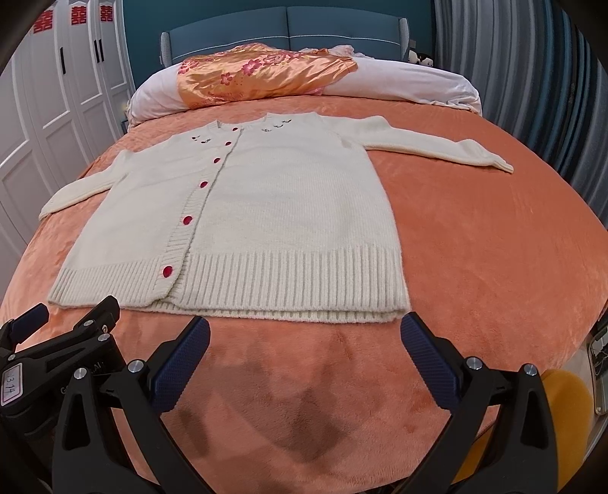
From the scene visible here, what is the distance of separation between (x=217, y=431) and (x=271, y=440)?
0.039 metres

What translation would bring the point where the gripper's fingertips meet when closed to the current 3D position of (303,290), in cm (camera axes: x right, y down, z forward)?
(-0.1, 0.0, 6.8)

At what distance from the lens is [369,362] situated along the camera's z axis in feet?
0.513

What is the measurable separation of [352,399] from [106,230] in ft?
1.297

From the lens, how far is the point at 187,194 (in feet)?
1.001

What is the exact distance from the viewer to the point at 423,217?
263 millimetres

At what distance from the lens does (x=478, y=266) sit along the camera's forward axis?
0.206 meters

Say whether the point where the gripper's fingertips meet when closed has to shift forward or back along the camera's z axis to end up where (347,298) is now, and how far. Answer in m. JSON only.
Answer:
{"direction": "forward", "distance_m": 0.057}

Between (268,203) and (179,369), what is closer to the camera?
(179,369)

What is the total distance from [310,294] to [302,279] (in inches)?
0.65

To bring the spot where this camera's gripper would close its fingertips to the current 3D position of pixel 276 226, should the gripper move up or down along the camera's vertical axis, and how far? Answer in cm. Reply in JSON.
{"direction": "up", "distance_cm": 5.9}

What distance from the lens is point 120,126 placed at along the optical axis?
123.5 centimetres

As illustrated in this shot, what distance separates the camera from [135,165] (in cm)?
42.1

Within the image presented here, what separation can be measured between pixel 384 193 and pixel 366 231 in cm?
7.9

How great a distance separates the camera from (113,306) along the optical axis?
4.94 inches

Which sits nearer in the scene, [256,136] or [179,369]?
[179,369]

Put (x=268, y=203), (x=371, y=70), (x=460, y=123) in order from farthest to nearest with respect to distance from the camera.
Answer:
(x=371, y=70) > (x=460, y=123) > (x=268, y=203)

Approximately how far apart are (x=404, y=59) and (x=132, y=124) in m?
1.954

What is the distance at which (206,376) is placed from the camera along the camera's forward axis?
0.152m

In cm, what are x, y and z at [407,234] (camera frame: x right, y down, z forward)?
(11.6, -1.5, 24.5)

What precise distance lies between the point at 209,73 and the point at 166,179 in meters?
0.712

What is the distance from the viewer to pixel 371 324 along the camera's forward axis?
0.584 feet

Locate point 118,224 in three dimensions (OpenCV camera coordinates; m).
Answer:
(-0.287, -0.035, 0.278)

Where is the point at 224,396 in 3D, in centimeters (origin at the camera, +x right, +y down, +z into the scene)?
(-5.9, 11.1, 14.1)

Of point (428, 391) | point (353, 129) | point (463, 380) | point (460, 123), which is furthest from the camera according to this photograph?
point (460, 123)

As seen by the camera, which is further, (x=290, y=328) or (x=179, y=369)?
(x=290, y=328)

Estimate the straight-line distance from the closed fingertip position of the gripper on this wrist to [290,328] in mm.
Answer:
59
